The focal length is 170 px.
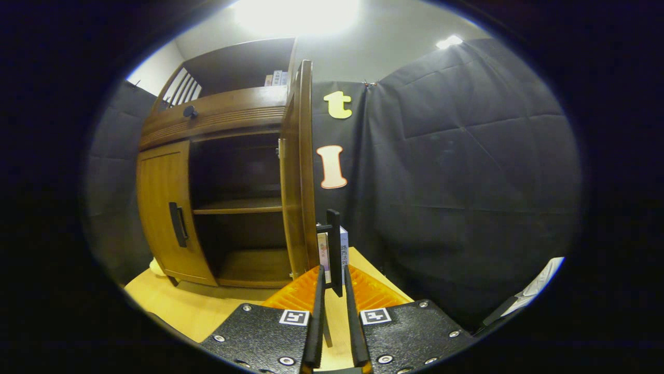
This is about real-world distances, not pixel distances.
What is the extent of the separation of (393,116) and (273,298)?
1108mm

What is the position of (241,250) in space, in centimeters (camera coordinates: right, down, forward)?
(-41.9, 31.0, 63.9)

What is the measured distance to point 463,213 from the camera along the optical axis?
1.721 ft

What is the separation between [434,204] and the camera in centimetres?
65.9

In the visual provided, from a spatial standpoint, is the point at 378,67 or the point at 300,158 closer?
the point at 300,158

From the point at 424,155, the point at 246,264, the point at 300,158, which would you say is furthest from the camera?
the point at 424,155

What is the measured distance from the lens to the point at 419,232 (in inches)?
28.12

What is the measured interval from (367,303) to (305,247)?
88 mm

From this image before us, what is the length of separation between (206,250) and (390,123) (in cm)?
116.5

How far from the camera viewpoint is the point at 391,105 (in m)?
0.917

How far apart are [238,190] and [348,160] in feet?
2.510

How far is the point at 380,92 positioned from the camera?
1.020 m

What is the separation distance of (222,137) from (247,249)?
1.858 ft

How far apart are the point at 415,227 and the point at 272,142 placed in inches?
30.19

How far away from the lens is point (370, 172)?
3.450 ft

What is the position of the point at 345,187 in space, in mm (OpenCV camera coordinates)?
(85, -26, 1171)

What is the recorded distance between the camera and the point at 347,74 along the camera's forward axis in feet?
4.119

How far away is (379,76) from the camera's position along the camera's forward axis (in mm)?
1245

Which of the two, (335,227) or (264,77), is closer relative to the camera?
(335,227)

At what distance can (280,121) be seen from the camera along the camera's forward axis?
0.390 meters

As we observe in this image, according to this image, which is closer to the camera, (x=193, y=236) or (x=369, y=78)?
(x=193, y=236)

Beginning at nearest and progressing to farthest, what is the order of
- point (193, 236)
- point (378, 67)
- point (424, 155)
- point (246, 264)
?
point (193, 236)
point (246, 264)
point (424, 155)
point (378, 67)

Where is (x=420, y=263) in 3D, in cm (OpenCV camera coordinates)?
(43.5, 40.9, 67.6)
